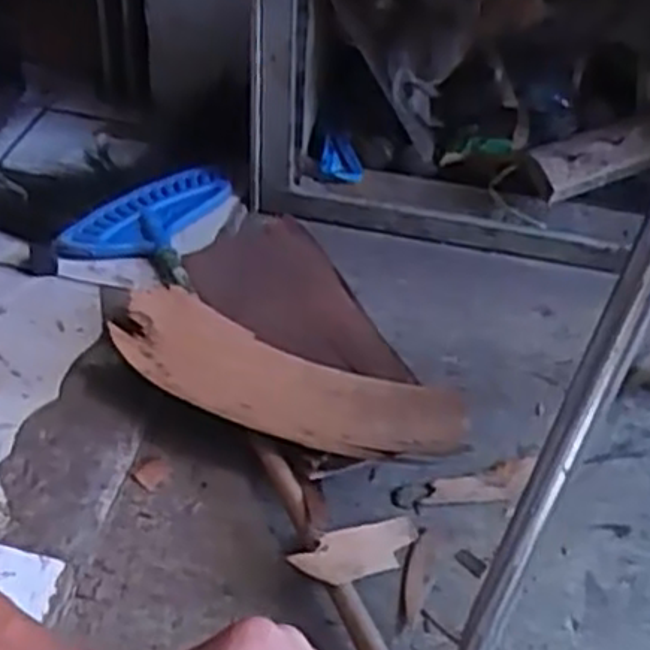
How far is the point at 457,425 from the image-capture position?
0.791 meters

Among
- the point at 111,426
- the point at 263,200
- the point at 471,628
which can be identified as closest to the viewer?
the point at 471,628

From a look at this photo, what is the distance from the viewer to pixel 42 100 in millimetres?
1138

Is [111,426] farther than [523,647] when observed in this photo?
Yes

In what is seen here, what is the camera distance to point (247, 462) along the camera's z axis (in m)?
0.796

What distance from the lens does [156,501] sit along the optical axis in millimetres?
783

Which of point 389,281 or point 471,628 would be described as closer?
point 471,628

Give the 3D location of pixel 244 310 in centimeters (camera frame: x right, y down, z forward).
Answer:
(-7.8, -1.5, 91.5)

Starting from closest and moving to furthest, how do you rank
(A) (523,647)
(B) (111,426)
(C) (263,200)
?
(A) (523,647) < (B) (111,426) < (C) (263,200)

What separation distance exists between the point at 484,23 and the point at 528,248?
0.253 metres

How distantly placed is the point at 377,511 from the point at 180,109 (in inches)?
21.69

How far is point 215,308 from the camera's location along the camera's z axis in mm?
913

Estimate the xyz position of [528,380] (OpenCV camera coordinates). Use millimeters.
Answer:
(188, 51, 906)

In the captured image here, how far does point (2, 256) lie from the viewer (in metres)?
0.947

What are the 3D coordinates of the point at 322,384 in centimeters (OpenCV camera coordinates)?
(-0.3, 5.2, 85.3)

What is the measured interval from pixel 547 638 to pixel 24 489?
412mm

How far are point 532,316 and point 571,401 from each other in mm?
460

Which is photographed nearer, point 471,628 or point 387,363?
point 471,628

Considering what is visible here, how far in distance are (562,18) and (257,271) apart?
16.70 inches

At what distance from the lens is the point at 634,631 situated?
0.730 meters

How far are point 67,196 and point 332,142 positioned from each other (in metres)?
0.298

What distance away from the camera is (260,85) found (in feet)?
3.181

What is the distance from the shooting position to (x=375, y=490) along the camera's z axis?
798 mm
